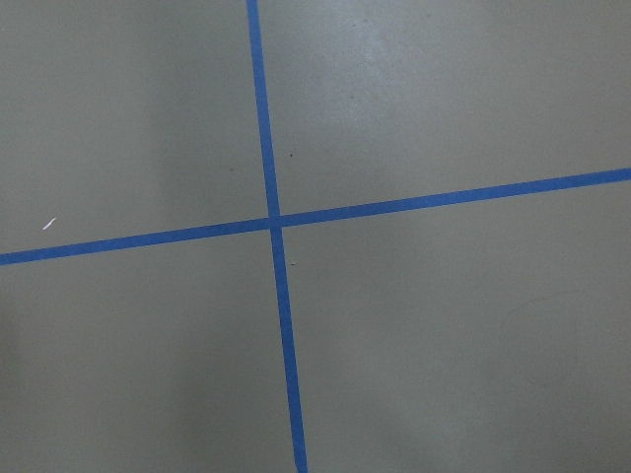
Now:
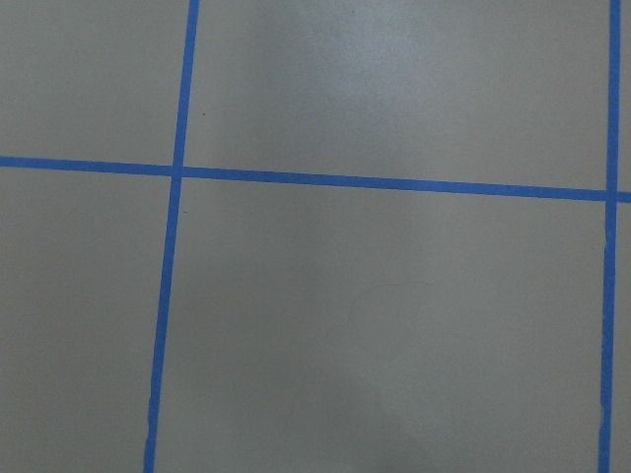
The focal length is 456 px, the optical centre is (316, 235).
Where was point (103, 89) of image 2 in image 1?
[176, 150]
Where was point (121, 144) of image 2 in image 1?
[208, 204]
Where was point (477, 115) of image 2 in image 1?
[587, 99]
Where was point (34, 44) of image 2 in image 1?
[92, 118]
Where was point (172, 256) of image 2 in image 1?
[288, 315]
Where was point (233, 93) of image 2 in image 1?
[317, 127]
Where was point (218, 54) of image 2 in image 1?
[292, 89]
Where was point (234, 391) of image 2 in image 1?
[389, 452]
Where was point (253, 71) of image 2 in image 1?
[334, 99]
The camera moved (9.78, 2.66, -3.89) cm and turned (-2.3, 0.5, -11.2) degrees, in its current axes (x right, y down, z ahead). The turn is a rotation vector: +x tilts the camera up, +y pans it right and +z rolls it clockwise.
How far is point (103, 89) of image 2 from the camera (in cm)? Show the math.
In image 1: (176, 150)
Lens distortion: small
Corrected for the turn = (176, 150) rotated by (2.3, -0.5, 11.2) degrees = (192, 104)
Shift in x = 192 − 103 = 89 px
Pixels from centre = 192 − 316 = -124 px
Depth = (focal length × move right − pixels from centre × move ahead) ÷ shift = (456 × 9.78 − (-124) × (-3.89)) ÷ 89 = (4459.68 − 482.36) ÷ 89 = 3977.32 ÷ 89 = 44.7 cm
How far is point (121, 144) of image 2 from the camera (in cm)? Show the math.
In image 1: (208, 204)
Lens distortion: small
Corrected for the turn = (208, 204) rotated by (2.3, -0.5, 11.2) degrees = (213, 165)
Shift in x = 213 − 121 = 92 px
Pixels from centre = 213 − 316 = -103 px
Depth = (focal length × move right − pixels from centre × move ahead) ÷ shift = (456 × 9.78 − (-103) × (-3.89)) ÷ 92 = (4459.68 − 400.67) ÷ 92 = 4059.01 ÷ 92 = 44.1 cm
